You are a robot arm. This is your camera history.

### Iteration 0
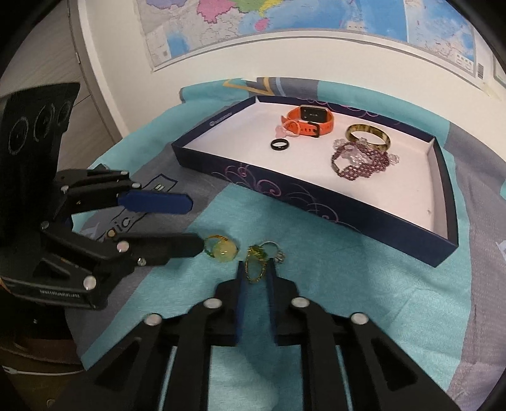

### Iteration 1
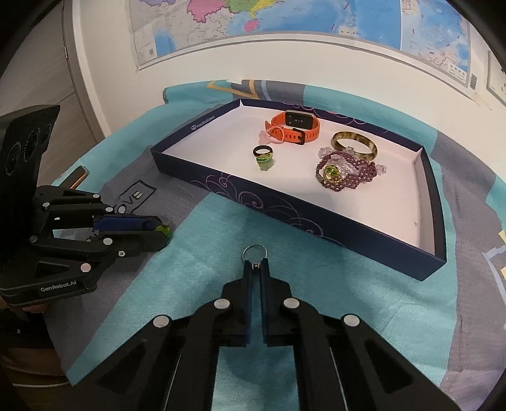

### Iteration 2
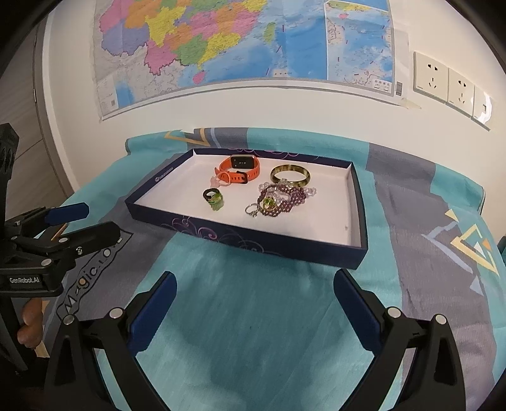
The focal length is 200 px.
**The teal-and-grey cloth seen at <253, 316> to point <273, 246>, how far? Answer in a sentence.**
It's about 6.7 cm.

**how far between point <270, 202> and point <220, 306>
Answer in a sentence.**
I'd say 13.7 cm.

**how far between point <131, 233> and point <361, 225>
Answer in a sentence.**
That's roughly 28.2 cm.

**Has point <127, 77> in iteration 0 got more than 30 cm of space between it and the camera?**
yes

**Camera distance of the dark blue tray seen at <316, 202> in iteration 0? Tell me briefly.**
About 13.7 cm.

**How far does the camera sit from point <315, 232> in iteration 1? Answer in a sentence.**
It's roughly 13.7 cm from the lens.

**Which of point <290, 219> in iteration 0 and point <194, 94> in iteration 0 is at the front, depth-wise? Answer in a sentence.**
It's point <290, 219> in iteration 0.

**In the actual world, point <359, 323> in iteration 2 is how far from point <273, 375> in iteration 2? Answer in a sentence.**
It comes to 7.8 cm.

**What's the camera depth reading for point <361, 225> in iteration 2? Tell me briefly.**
17.9 cm, roughly.

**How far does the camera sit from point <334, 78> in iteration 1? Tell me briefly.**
Maybe 25.7 cm.

